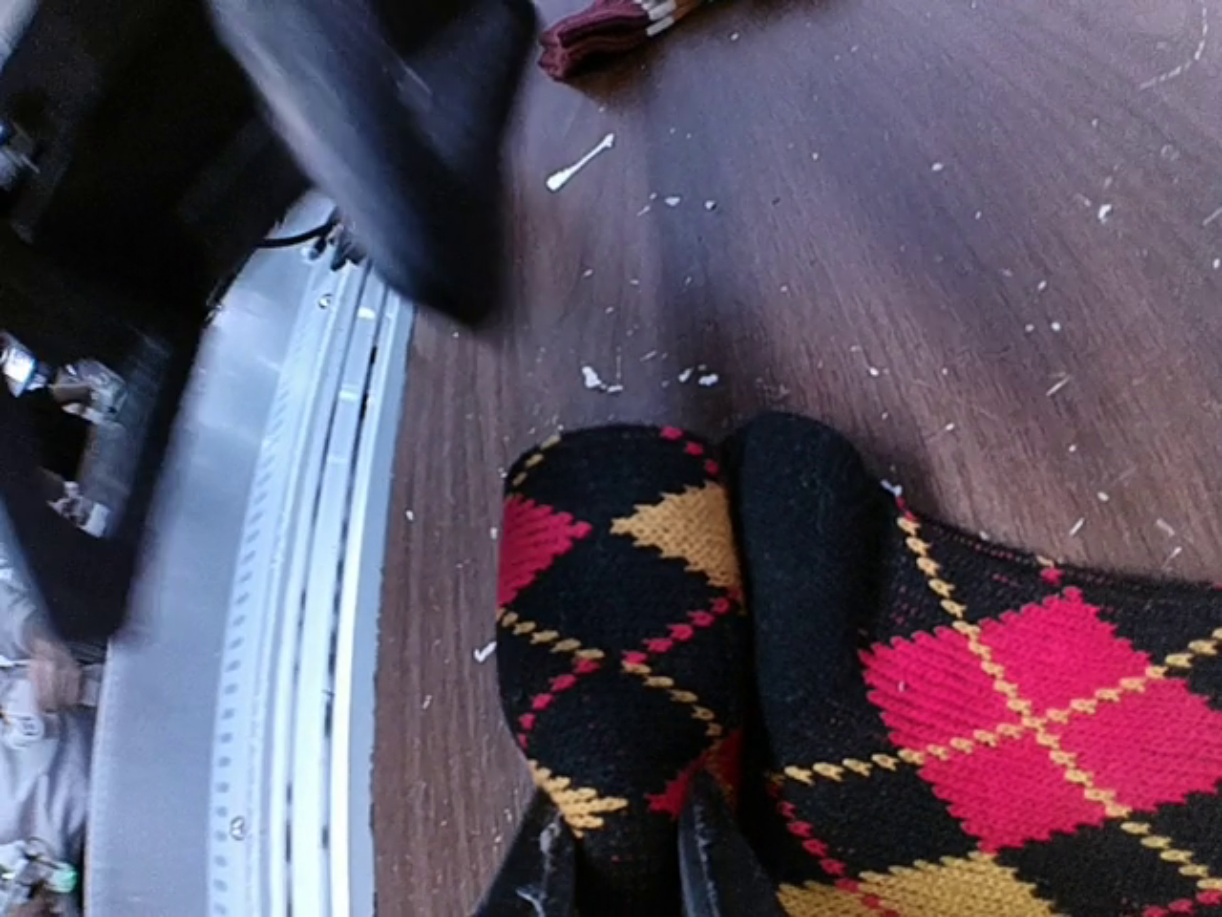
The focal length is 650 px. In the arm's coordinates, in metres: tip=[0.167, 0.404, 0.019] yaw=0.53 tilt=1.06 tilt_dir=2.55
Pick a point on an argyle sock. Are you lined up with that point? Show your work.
Argyle sock: at (621, 621)
Where the gripper would land if it went straight down: (689, 798)
Error right in the image ≈ 0.014 m (measured parallel to the ground, though from here the point appears left of the landing spot)
Error up in the image ≈ 0.024 m
Image right, in the arm's axes = (cos(yaw), sin(yaw)) = (cos(0.53), sin(0.53)) = (0.863, 0.506)
Image up, in the arm's axes = (-sin(yaw), cos(yaw)) = (-0.506, 0.863)
Move = error right × image right + error up × image up = 0.014 × (0.863, 0.506) + 0.024 × (-0.506, 0.863) = (0.000, 0.028) m
Target = tip + move = (0.167, 0.404) + (0.000, 0.028) = (0.167, 0.432) m
Distance to move = √(0.000² + 0.028²) = 0.028 m
Lined up (within 0.02 m)? 0.028 ≥ 0.02, so no
